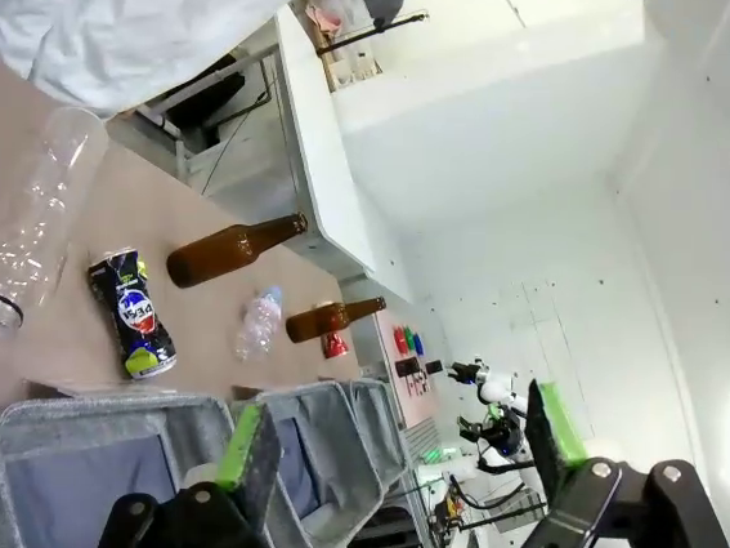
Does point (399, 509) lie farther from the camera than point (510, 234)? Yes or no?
no

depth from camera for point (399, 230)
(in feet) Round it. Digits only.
11

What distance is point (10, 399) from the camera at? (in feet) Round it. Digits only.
1

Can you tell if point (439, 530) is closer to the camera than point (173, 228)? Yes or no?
no

